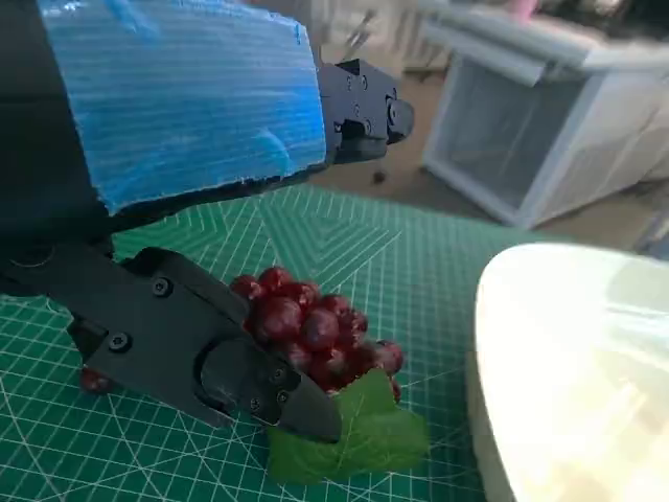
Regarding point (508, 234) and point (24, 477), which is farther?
point (508, 234)

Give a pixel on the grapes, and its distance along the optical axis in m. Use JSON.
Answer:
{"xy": [314, 333], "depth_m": 0.181}

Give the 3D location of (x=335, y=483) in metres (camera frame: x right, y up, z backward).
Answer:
(0.001, -0.105, -0.186)

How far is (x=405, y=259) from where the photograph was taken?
32.6cm

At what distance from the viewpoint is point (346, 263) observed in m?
0.31

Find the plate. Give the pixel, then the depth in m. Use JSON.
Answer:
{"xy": [570, 366], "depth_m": 0.263}

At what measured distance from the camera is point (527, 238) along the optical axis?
0.38 metres

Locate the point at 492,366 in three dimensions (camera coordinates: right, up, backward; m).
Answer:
(0.097, -0.069, -0.248)

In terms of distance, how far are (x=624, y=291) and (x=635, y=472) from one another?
13.3 centimetres

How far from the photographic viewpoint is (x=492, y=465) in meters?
0.17

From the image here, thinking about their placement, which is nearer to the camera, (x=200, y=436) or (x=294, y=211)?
(x=200, y=436)

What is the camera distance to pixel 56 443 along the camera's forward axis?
18.1 centimetres

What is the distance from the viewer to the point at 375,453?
0.544ft

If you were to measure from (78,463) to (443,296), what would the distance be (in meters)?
0.23

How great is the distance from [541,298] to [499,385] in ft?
0.27

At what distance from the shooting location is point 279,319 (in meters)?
0.18

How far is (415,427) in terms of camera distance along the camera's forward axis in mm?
176

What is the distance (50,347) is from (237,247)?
131 mm

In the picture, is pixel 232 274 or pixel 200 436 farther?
pixel 232 274
